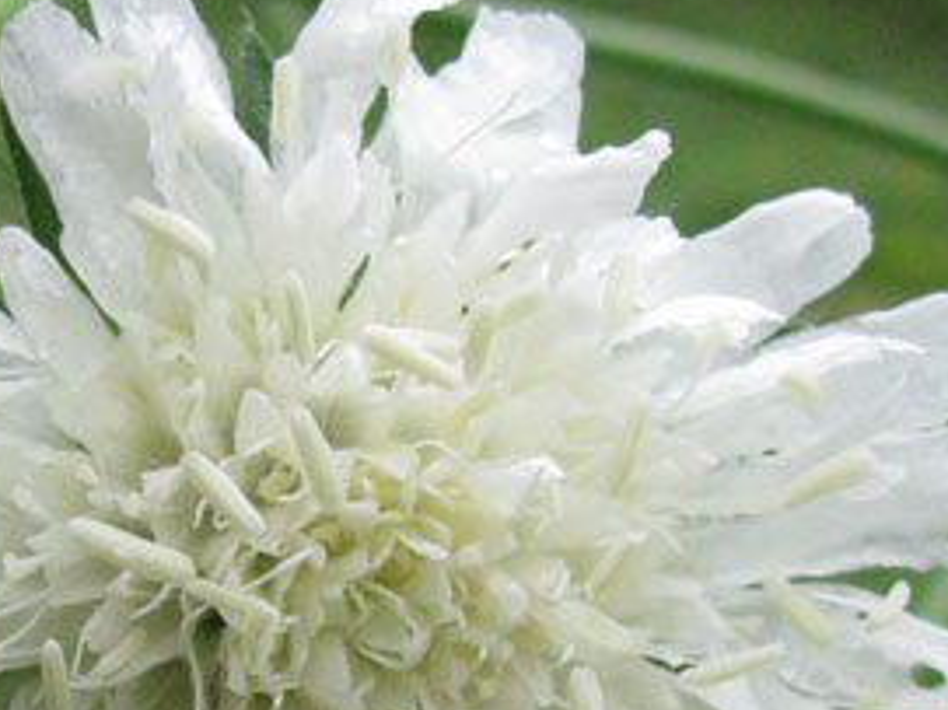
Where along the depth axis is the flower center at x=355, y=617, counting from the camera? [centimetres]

11.2cm

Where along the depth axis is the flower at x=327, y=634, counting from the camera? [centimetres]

11.3cm

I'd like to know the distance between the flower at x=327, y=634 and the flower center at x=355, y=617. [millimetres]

1mm

